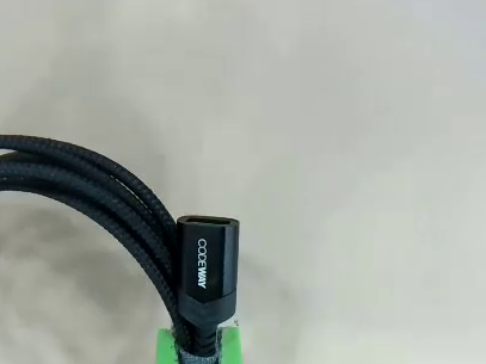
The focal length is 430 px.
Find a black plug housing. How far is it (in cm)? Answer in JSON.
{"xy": [207, 239], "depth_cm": 12.2}
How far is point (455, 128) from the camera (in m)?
0.173
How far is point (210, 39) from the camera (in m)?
0.163
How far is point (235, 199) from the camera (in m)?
0.183
